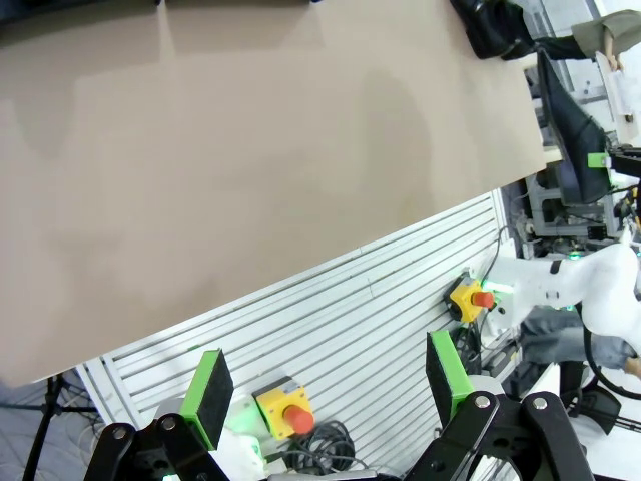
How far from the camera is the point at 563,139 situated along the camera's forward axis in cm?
46.5

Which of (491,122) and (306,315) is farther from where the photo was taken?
(491,122)

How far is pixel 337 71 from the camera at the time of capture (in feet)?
1.583

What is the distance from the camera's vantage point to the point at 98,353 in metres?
0.326

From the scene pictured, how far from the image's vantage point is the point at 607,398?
6.427ft

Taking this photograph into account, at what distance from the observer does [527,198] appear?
99.82 inches

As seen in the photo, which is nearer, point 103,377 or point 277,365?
point 103,377

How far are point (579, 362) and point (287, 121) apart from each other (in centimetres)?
280.7

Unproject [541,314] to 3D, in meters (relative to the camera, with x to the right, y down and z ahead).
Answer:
(1.650, 0.512, 2.377)

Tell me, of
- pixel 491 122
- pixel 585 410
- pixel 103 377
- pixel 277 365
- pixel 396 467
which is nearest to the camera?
pixel 103 377

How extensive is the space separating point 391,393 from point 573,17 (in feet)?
14.444

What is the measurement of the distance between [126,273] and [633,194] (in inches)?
127.21

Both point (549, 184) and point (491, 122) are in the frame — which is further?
point (549, 184)

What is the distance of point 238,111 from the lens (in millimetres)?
409

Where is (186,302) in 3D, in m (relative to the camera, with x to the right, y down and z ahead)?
(-0.151, 0.062, 0.381)

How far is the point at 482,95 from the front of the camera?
681mm

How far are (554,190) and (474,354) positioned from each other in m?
2.054

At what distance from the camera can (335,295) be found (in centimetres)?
65.4

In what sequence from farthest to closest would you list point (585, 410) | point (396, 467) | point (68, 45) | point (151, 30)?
point (585, 410), point (396, 467), point (151, 30), point (68, 45)

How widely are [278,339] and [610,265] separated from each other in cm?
70.0

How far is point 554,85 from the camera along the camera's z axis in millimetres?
449

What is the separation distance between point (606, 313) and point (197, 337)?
2.558 ft

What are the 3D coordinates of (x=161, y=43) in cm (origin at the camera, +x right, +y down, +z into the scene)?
(-19.0, -23.9, 35.2)
